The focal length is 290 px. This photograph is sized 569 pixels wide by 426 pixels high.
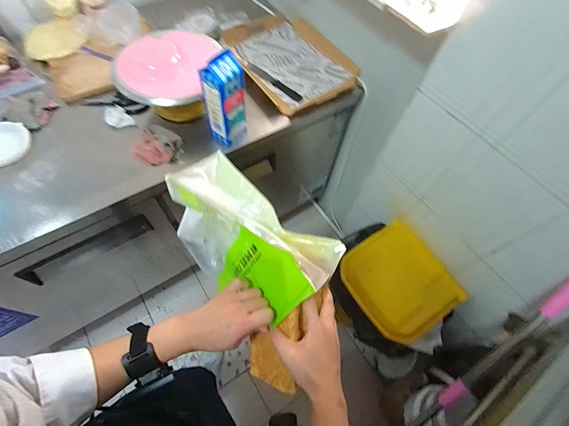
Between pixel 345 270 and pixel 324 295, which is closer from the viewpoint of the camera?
pixel 324 295

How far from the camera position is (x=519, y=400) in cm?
54.6

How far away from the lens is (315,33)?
3.337 ft

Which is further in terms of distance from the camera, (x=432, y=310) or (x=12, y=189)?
(x=432, y=310)

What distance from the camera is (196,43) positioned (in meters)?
0.773

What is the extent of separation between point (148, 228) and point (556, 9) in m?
1.017

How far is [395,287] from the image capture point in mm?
936

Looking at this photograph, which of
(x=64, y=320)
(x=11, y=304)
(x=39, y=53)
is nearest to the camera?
(x=11, y=304)

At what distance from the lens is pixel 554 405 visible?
1.749ft

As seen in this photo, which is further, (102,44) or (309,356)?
(102,44)

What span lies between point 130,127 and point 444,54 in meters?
0.832

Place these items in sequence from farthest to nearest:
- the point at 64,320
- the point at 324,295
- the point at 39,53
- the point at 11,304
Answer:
the point at 64,320 → the point at 39,53 → the point at 11,304 → the point at 324,295

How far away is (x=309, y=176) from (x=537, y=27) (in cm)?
85.4

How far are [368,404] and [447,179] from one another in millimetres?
944

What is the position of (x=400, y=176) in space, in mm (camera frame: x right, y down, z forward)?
(406, -128, 999)

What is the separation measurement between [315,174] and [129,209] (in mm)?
775

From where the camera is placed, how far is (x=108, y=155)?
0.774m

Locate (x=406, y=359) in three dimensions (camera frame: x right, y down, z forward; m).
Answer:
(0.480, 0.579, 1.128)

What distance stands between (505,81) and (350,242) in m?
0.668

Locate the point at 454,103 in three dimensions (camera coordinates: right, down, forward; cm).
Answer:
(42.9, -27.6, 72.0)

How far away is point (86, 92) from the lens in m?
0.819

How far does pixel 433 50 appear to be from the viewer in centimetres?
69.7

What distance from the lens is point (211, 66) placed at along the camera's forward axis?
600 millimetres
